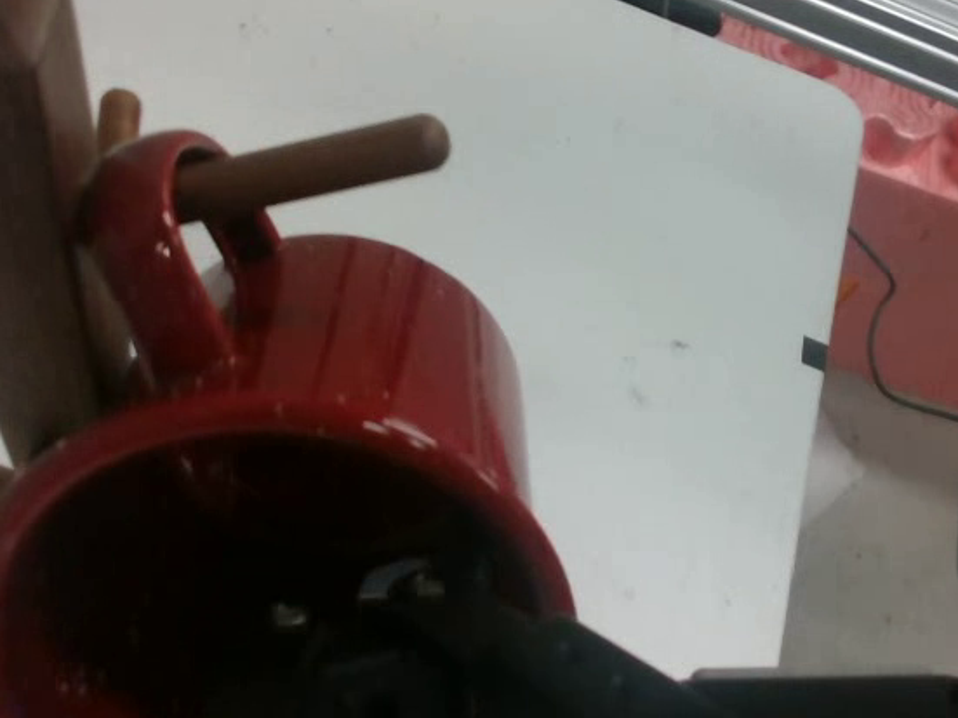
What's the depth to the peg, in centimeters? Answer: 16.6 centimetres
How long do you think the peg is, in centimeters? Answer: 4.6 centimetres
